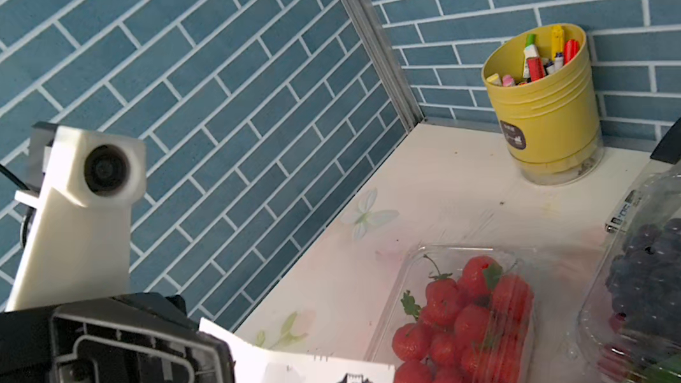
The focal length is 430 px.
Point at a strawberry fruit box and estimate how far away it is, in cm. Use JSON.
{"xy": [453, 332], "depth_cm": 43.6}
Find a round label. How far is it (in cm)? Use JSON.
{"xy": [512, 131], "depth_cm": 52.8}
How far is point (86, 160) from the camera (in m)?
0.173
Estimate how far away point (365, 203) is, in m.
0.752
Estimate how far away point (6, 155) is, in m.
0.533
